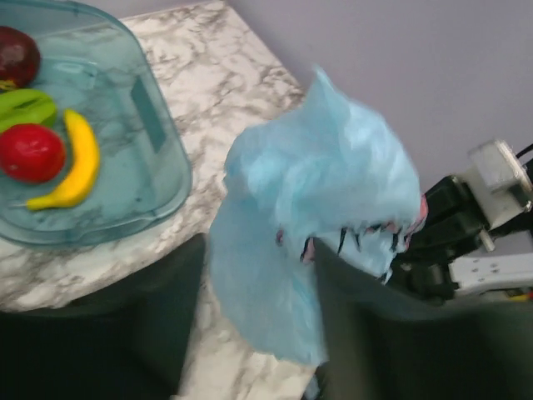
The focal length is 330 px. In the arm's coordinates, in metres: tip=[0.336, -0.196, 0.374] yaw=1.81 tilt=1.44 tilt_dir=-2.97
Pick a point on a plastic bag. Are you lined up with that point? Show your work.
Plastic bag: pixel (325, 171)
Where the gripper would land if lowered vertically: (128, 344)
Error right in the picture ≈ 0.024 m
Error up in the picture ≈ 0.033 m
Picture right, in the arm's axes = (cos(yaw), sin(yaw)) = (cos(1.81), sin(1.81)) = (-0.237, 0.972)
Picture up, in the arm's axes = (-sin(yaw), cos(yaw)) = (-0.972, -0.237)
Move = error right * picture right + error up * picture up = 0.024 * (-0.237, 0.972) + 0.033 * (-0.972, -0.237) = (-0.038, 0.016) m
Target = tip + move = (0.336, -0.196) + (-0.038, 0.016) = (0.298, -0.180) m
Distance to move = sqrt((-0.038)^2 + 0.016^2) = 0.041 m
Lined up (within 0.02 m)? 0.041 >= 0.02, so no
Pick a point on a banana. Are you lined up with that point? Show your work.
Banana: pixel (75, 187)
Where the gripper would land if lowered vertically: (128, 344)
Error right in the picture ≈ -0.112 m
Error up in the picture ≈ 0.178 m
Picture right, in the arm's axes = (cos(yaw), sin(yaw)) = (cos(1.81), sin(1.81)) = (-0.237, 0.972)
Picture up, in the arm's axes = (-sin(yaw), cos(yaw)) = (-0.972, -0.237)
Move = error right * picture right + error up * picture up = -0.112 * (-0.237, 0.972) + 0.178 * (-0.972, -0.237) = (-0.146, -0.151) m
Target = tip + move = (0.336, -0.196) + (-0.146, -0.151) = (0.190, -0.347) m
Distance to move = sqrt((-0.146)^2 + (-0.151)^2) = 0.210 m
Lined up (within 0.02 m)? 0.210 >= 0.02, so no
